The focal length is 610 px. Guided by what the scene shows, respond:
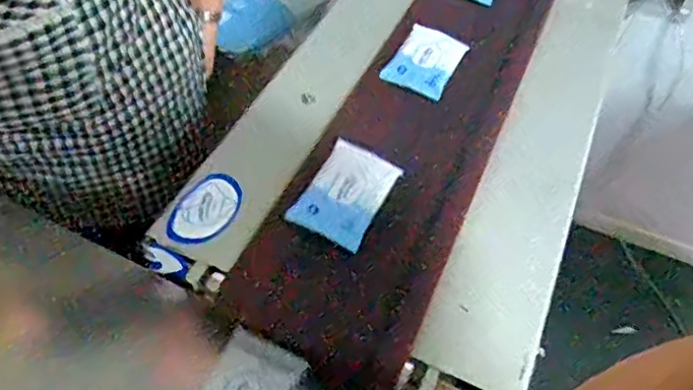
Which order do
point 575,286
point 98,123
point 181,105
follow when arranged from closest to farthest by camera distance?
1. point 575,286
2. point 98,123
3. point 181,105

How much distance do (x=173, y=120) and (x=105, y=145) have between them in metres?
0.104

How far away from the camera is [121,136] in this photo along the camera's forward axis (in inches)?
31.59

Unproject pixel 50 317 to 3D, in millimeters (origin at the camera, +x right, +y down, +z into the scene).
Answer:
(-389, 161, 799)

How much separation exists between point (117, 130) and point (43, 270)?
8.06 inches

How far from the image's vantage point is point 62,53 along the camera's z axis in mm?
684

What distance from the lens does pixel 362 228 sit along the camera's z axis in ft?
2.316

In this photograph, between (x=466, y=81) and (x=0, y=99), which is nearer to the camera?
(x=0, y=99)

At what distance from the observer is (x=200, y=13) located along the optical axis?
0.877 metres

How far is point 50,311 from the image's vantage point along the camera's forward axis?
0.798 m

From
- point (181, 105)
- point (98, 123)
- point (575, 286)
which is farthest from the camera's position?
point (181, 105)

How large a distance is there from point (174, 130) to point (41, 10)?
0.268 metres

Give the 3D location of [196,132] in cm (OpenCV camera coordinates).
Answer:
(-22.9, -9.6, 93.1)

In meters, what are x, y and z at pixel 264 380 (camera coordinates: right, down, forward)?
(-0.087, 0.197, 0.646)

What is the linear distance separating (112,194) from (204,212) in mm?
214

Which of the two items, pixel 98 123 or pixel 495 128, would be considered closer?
pixel 98 123

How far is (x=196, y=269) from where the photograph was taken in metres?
0.657

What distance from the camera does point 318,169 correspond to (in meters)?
0.754

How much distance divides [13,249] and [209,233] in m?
0.281

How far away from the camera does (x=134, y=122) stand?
2.636ft

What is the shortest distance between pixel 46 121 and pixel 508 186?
0.576 meters

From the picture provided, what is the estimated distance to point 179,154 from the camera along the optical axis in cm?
91.5

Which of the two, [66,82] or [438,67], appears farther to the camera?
[438,67]
